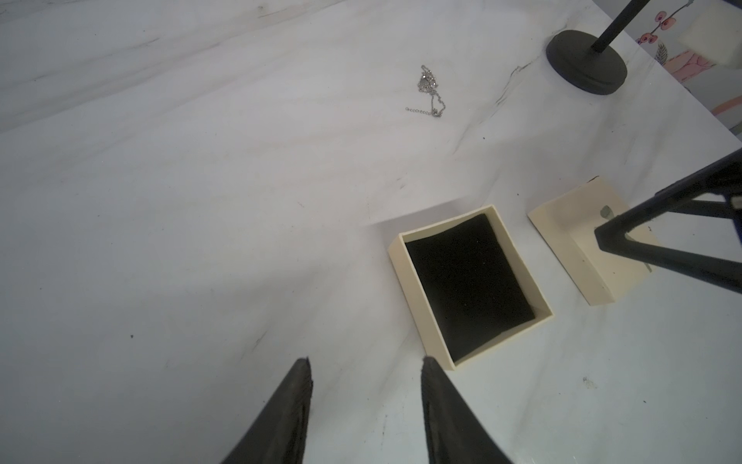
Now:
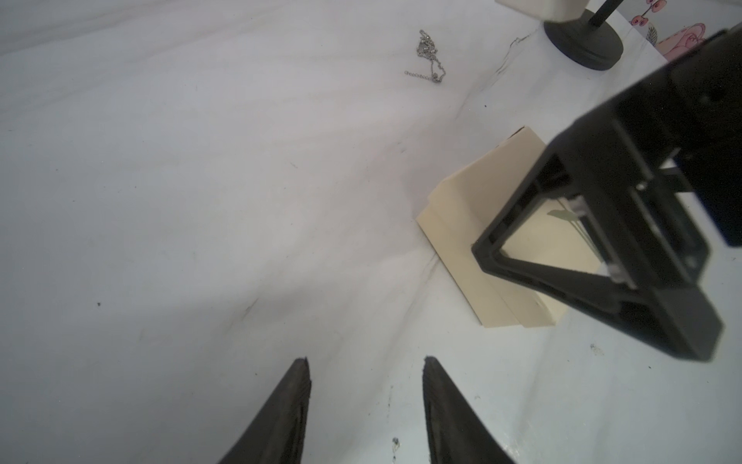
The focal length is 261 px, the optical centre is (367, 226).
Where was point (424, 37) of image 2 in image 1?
[426, 72]
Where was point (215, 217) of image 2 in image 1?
[230, 255]
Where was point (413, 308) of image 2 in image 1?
[408, 340]
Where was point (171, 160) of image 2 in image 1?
[193, 203]
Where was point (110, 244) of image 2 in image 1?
[141, 282]
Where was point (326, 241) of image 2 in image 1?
[329, 276]
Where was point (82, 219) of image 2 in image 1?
[118, 260]
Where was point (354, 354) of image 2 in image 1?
[352, 384]
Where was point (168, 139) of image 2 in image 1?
[191, 183]
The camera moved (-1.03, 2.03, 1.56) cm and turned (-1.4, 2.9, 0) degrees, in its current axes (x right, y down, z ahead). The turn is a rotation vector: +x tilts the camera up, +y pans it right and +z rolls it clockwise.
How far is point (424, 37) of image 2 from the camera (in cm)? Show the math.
Match in image 1: (426, 72)
Lens distortion: small, but non-square pixels can throw off triangulation
Depth: about 29.5 cm
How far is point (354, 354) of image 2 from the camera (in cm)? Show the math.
Match in image 1: (352, 384)
Lens distortion: small, but non-square pixels can throw off triangulation
Depth: about 15.1 cm
